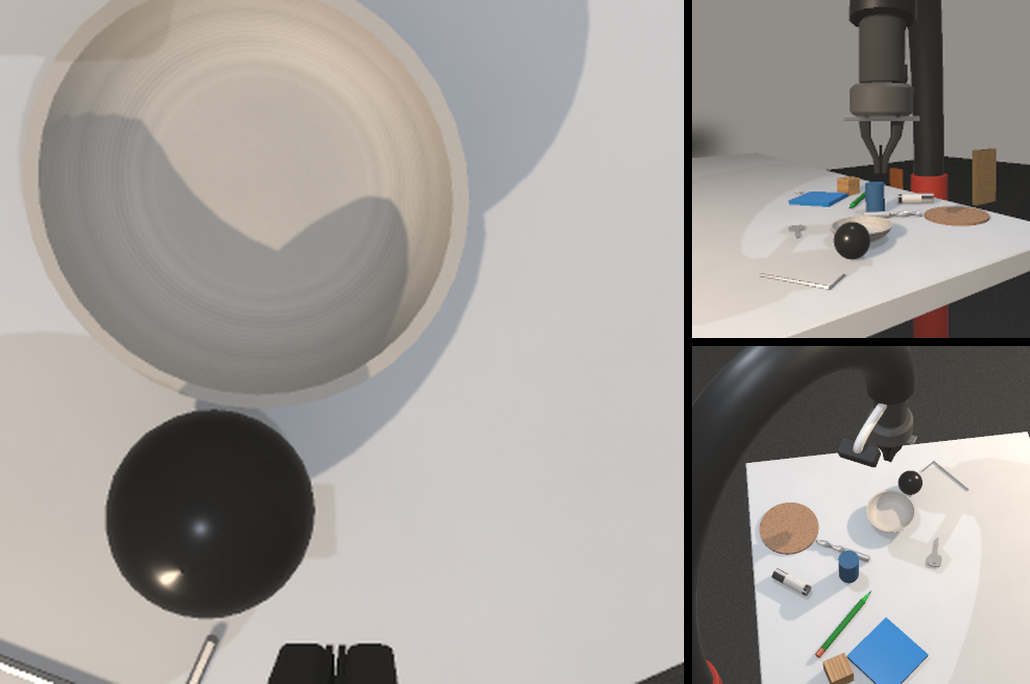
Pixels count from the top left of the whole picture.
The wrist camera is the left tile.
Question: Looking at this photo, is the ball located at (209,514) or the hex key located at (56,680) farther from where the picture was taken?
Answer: The hex key.

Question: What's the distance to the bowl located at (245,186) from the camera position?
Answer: Around 0.207 meters.

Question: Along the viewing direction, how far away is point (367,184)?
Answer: Around 0.204 meters.

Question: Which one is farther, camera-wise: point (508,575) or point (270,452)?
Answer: Point (508,575).

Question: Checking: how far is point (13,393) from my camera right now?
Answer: Around 0.234 meters.

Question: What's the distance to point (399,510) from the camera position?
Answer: Around 0.233 meters.

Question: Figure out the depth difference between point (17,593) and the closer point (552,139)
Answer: Around 0.052 meters.

